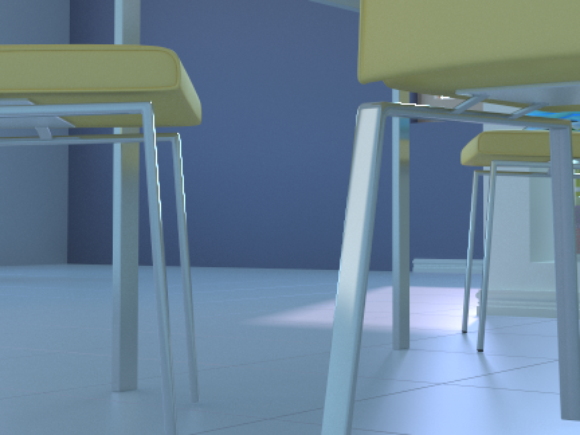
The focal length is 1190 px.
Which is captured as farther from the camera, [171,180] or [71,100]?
[171,180]

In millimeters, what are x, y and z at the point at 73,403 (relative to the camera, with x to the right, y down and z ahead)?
(-261, 226, 1506)

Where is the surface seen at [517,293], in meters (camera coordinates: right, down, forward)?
(0.54, 0.18, 2.81)

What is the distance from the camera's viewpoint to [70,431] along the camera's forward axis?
1.30 meters

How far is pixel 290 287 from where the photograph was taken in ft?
13.9

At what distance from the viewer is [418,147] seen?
18.6ft

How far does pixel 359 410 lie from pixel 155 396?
0.95 feet

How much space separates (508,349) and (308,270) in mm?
3901

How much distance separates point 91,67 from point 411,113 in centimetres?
31

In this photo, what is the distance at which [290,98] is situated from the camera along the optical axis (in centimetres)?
618

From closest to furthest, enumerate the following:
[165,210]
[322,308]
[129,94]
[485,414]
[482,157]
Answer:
[129,94], [485,414], [482,157], [322,308], [165,210]

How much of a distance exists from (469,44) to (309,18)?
5.31m

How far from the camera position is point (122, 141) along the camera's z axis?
4.79ft

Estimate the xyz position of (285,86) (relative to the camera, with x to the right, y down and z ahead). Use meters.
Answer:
(-0.02, -0.68, 6.21)

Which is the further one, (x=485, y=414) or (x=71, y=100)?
(x=485, y=414)

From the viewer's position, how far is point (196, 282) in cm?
473

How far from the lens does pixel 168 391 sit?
1099mm

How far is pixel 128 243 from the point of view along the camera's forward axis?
5.28ft

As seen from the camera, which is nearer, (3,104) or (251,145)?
(3,104)

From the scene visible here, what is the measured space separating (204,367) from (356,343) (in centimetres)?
98

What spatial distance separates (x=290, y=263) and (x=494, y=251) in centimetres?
335

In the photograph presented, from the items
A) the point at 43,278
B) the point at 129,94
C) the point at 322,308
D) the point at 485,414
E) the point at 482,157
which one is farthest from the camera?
the point at 43,278

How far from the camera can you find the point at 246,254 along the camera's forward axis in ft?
20.9
